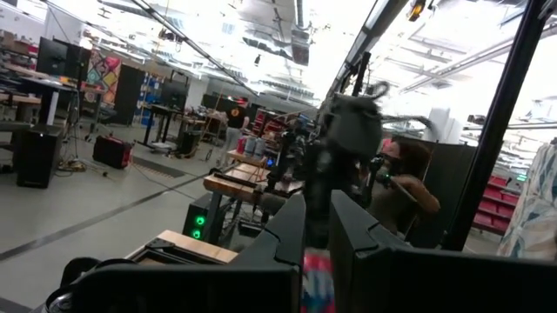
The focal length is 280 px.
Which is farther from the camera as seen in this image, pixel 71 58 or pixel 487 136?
pixel 71 58

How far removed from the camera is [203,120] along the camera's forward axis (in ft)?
17.836

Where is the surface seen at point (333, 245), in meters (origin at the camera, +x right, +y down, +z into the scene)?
(0.018, 0.029, 0.095)

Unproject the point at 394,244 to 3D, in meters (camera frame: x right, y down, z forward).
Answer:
(0.027, 0.020, 0.067)

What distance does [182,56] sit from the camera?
17.051ft

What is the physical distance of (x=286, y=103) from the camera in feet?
17.397

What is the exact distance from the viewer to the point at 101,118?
198.79 inches

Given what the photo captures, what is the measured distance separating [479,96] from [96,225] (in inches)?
195.63

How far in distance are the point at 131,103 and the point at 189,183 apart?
6.658ft

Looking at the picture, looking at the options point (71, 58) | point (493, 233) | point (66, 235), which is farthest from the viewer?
point (493, 233)

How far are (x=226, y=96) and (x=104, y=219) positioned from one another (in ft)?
10.805

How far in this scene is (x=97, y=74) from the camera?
4784 mm

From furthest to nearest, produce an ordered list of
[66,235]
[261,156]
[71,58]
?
[71,58]
[66,235]
[261,156]

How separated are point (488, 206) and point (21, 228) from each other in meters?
7.390

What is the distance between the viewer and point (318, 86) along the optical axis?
515.6cm

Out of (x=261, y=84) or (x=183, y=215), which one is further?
(x=261, y=84)

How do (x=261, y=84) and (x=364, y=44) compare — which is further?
(x=261, y=84)

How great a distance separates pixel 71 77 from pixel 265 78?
294.2cm

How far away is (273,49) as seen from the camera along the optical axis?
5032 millimetres

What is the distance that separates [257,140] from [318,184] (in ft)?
5.409

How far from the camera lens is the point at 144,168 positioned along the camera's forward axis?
15.043 feet

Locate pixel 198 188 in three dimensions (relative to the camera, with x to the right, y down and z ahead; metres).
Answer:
(-1.238, 0.448, 4.290)

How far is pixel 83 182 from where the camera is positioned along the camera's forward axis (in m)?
3.432
